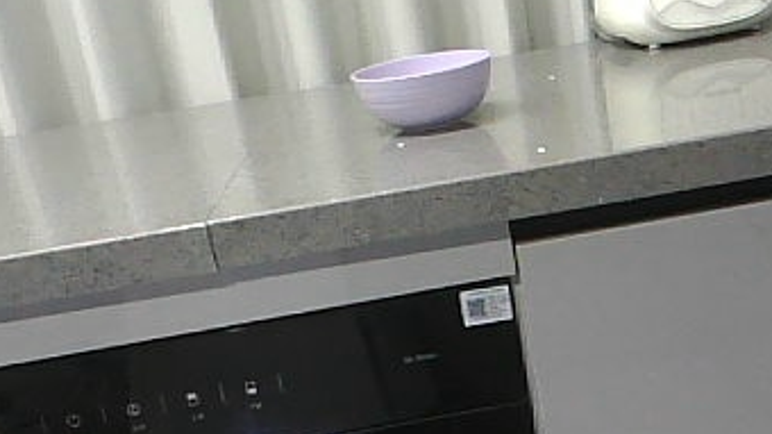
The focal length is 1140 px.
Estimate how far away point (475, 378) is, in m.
0.944
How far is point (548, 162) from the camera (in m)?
0.883
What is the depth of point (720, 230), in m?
0.911
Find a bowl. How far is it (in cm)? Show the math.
Location: (434, 87)
Opposite edges: (363, 100), (486, 82)
Span in pixels = sqrt((486 - 363)**2 + (100 - 82)**2) = 124 px
Actual span ~ 11.5 cm
Depth = focal length * actual span / span in pixels = 1140 * 11.5 / 124 = 105.7 cm
